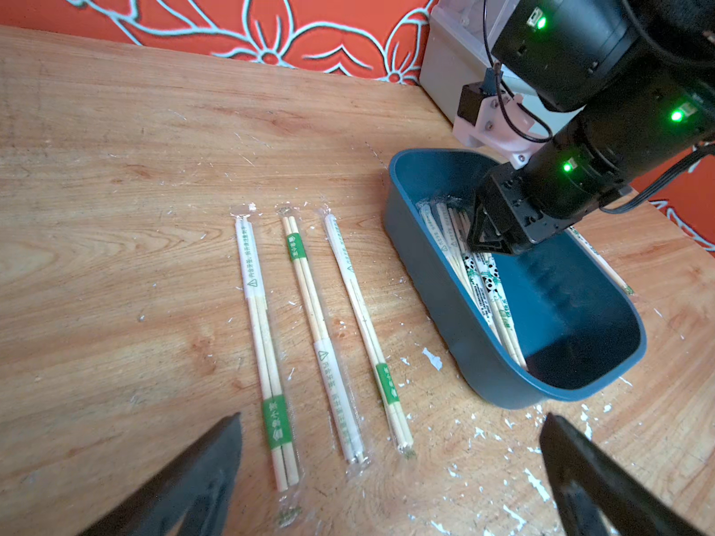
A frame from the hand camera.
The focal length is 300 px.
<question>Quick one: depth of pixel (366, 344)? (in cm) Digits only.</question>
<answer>23.4</answer>
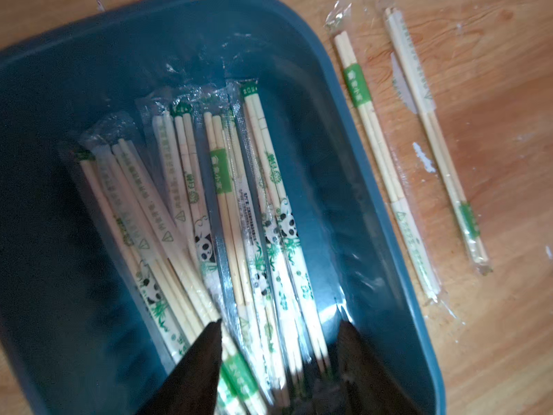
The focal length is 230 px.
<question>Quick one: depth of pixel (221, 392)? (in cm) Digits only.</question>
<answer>15.7</answer>
